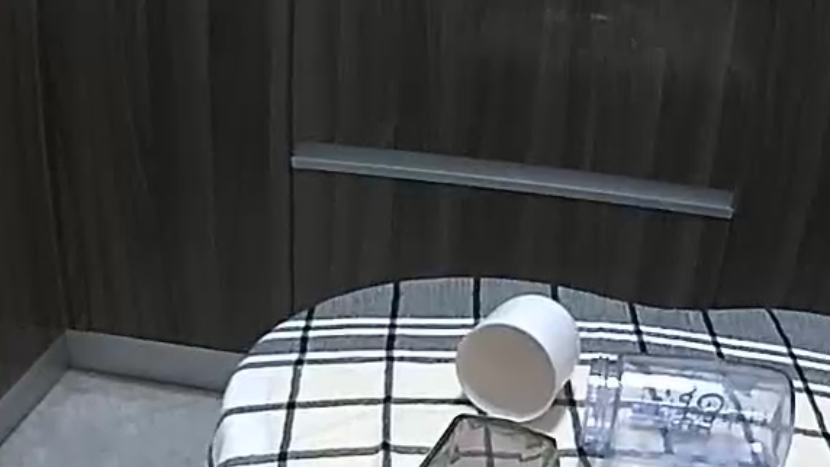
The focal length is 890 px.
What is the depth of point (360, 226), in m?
1.213
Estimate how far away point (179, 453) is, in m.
1.267
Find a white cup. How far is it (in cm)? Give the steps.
Position in the image: (517, 360)
Endpoints: (482, 319), (558, 395)
Span in pixels = √((558 - 482)² + (395 - 319)²) = 107 px
True span ≈ 6.6 cm
Distance from the camera = focal length · true span / span in pixels = 890 · 6.6 / 107 = 54.9 cm
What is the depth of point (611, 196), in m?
1.132
